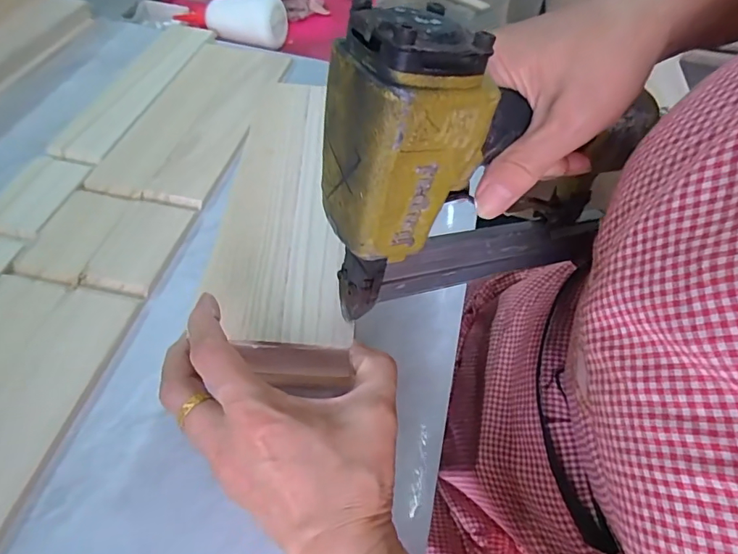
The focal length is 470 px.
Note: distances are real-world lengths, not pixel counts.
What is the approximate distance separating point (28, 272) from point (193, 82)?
278mm

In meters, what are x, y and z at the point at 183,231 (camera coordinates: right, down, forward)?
(-0.161, -0.039, 0.408)

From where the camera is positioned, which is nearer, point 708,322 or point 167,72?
point 708,322

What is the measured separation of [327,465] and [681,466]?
14.4cm

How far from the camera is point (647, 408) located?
160mm

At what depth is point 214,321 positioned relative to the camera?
249mm

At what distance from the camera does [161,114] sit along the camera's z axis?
0.49 m

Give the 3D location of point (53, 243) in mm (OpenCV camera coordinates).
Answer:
(-261, -28, 388)

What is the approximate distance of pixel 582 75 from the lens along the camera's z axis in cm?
20.8

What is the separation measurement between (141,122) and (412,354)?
36.9 centimetres

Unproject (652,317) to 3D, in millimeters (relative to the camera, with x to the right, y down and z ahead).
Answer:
(96, 14, 159)

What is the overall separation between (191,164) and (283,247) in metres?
0.19

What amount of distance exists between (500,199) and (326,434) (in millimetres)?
145

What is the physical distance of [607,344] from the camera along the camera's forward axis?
0.599 ft

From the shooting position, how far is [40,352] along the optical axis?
32.5 cm

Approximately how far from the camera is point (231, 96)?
0.52 meters

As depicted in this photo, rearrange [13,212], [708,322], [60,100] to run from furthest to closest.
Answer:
1. [60,100]
2. [13,212]
3. [708,322]

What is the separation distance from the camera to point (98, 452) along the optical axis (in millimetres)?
296

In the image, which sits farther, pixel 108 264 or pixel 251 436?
pixel 108 264

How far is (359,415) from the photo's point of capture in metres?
0.24

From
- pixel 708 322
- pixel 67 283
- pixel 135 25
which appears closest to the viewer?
pixel 708 322

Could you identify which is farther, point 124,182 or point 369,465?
point 124,182

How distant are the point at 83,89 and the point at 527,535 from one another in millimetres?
624
